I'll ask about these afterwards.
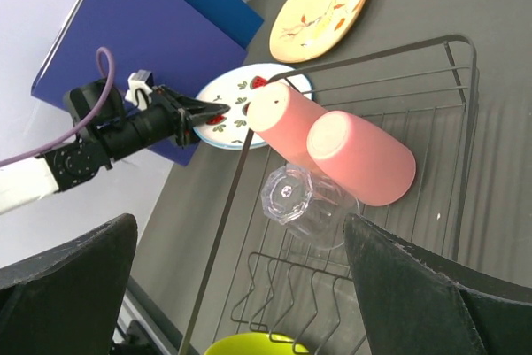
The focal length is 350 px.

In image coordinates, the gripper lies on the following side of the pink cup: left.
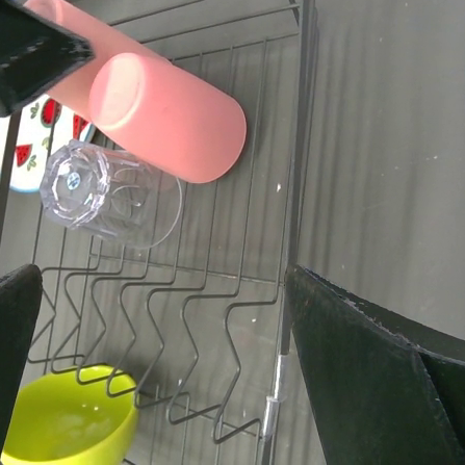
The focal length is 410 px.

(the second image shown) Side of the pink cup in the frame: left.
